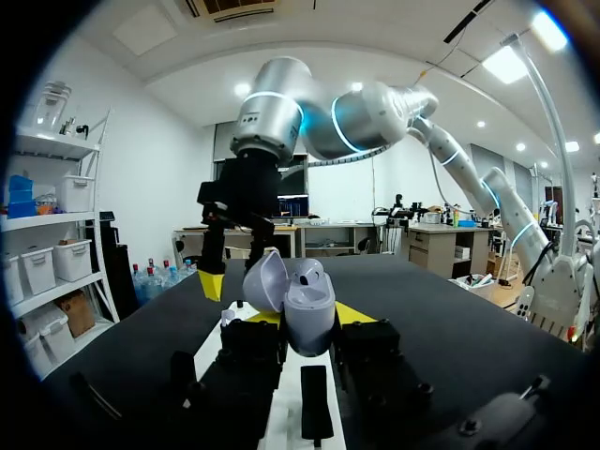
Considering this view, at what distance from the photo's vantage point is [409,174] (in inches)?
108.25

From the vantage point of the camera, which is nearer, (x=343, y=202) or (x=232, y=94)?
(x=232, y=94)

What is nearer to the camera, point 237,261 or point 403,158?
point 237,261

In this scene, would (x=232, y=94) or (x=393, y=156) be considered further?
(x=393, y=156)

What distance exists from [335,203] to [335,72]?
5.958 feet

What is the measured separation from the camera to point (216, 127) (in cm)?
281.0

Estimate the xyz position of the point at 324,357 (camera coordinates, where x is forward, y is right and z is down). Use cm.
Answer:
(18.8, 1.8, 14.5)

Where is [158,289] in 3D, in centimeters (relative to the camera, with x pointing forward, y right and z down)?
(124.6, -125.9, 50.5)

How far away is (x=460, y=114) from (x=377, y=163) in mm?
1693

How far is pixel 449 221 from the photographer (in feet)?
7.12

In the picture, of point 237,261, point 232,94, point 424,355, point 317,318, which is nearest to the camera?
point 317,318

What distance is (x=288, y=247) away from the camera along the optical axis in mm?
2466

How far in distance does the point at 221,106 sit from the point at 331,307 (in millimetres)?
3039

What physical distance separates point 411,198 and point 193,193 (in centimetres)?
340.2

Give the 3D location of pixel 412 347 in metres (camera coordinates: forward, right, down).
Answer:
(0.192, 0.132, 0.150)

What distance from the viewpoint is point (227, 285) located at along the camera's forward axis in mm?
432

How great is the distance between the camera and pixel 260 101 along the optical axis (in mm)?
224

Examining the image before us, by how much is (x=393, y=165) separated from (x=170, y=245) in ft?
11.22

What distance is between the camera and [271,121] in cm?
22.4

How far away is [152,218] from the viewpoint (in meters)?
1.80

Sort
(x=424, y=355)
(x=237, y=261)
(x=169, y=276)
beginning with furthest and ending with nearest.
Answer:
(x=169, y=276), (x=237, y=261), (x=424, y=355)

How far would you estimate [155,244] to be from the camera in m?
1.83

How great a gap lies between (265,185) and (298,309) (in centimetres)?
18.5
